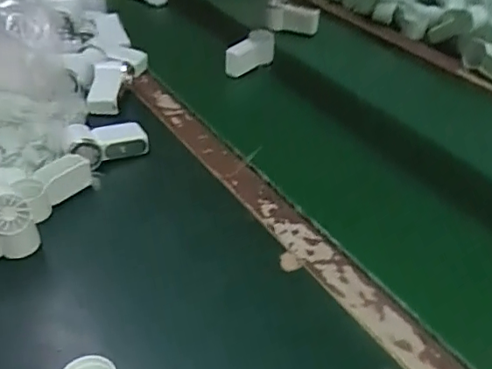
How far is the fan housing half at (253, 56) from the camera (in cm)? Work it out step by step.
Edges: (225, 62), (275, 41)
Actual span ≈ 8.7 cm
Apparent span = √((275 - 225)² + (62 - 41)²) = 54 px
Focal length ≈ 540 px
Distance from the camera = focal length · actual span / apparent span = 540 · 8.7 / 54 = 87.0 cm
